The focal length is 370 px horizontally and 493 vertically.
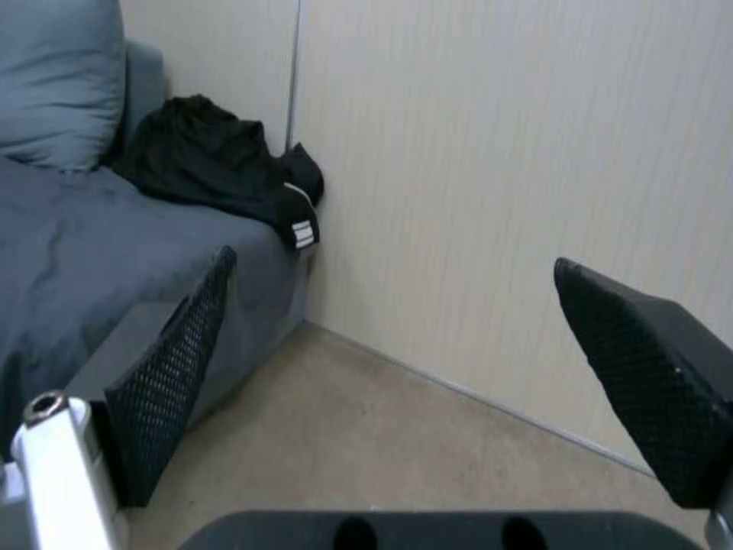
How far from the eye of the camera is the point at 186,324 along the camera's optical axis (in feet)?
0.301

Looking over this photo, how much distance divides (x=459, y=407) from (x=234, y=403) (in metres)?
0.545

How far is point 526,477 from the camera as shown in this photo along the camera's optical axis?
2.593ft

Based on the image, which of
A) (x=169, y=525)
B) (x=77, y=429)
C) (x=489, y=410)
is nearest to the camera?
(x=77, y=429)

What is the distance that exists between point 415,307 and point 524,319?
0.276 m

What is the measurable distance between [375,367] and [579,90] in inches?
27.40

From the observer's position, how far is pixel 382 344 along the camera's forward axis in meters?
1.084

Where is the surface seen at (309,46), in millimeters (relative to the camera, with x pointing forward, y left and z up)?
(1025, 162, 477)

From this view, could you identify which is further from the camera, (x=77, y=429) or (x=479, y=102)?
(x=479, y=102)

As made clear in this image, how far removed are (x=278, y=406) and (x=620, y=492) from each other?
75.7 cm

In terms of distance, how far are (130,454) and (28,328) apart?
48.0 cm

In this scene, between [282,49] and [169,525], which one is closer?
[169,525]

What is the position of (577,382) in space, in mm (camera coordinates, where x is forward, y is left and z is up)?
(888, -499, -187)

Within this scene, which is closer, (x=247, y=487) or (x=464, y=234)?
(x=247, y=487)

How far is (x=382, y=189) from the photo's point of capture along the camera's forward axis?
101.0cm

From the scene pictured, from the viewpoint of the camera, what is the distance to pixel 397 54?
0.939m

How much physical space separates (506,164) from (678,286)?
405mm

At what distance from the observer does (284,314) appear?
96.5cm

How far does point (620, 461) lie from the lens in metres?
0.874

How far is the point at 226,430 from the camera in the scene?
757mm

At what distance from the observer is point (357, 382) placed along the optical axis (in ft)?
3.178

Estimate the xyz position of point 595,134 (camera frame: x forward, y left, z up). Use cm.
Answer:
(79.9, -48.9, 23.1)

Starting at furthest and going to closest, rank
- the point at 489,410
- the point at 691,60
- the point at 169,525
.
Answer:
1. the point at 489,410
2. the point at 691,60
3. the point at 169,525
